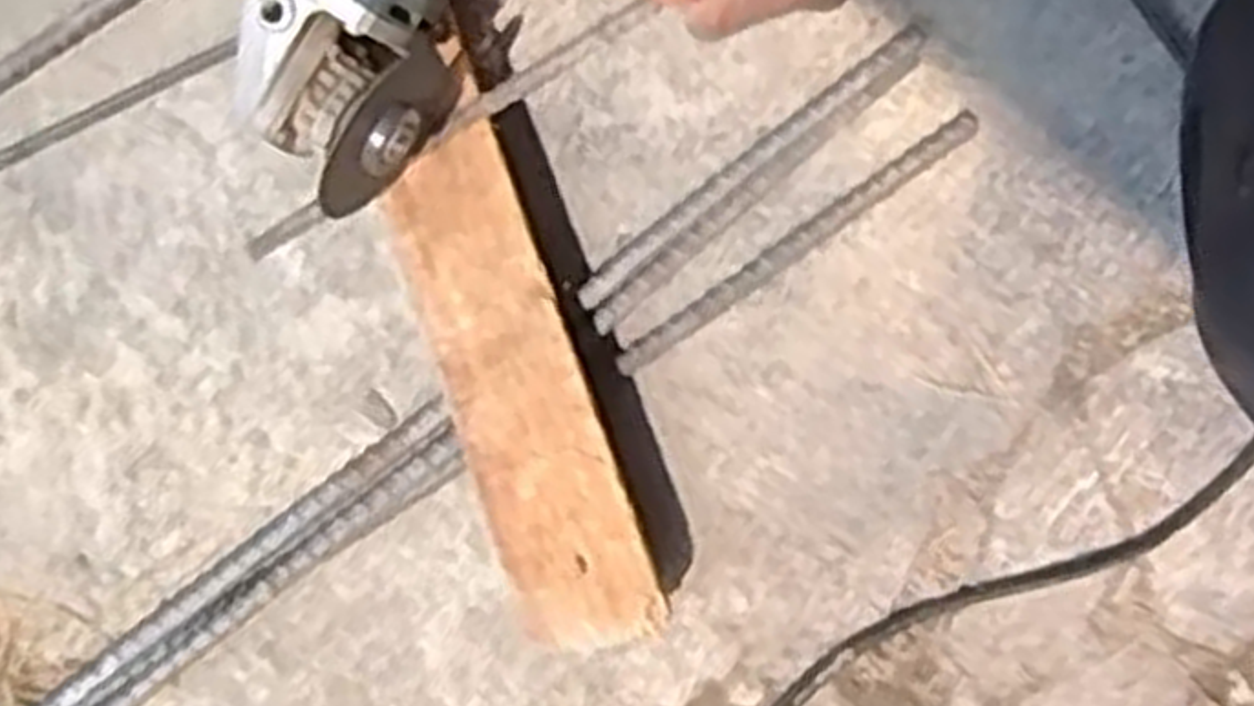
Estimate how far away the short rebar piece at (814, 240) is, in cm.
64.8
